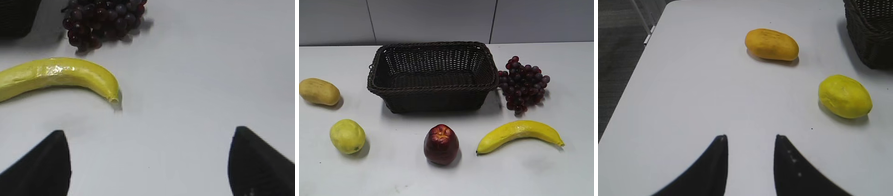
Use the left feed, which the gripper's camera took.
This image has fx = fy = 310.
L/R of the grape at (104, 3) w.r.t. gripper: Left
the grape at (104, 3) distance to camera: 0.49 m
